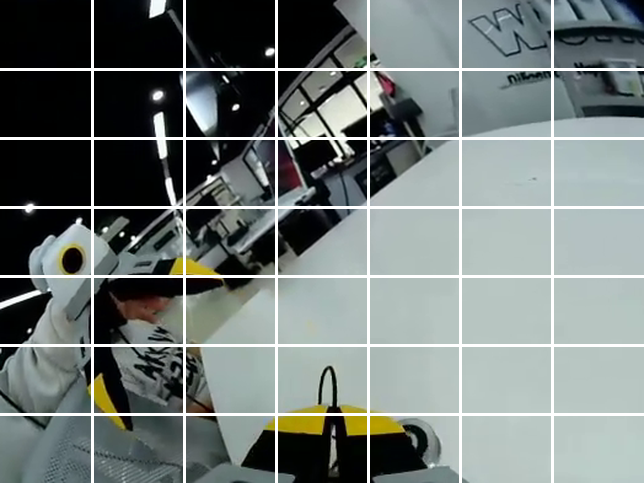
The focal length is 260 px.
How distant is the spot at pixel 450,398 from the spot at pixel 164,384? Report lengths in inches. 27.7 inches.
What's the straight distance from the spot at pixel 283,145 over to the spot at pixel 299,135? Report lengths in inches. 135.3 inches.
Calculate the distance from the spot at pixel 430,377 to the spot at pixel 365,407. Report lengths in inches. 2.4 inches.
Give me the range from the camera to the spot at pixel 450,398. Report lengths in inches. 5.8 inches.
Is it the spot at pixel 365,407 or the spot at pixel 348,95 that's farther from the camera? The spot at pixel 348,95.
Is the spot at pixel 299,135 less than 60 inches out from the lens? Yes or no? No.
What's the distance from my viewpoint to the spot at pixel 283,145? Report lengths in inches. 26.1 inches.
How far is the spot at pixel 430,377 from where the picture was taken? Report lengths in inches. 6.8 inches.
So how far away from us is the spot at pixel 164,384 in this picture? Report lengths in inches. 21.0 inches.
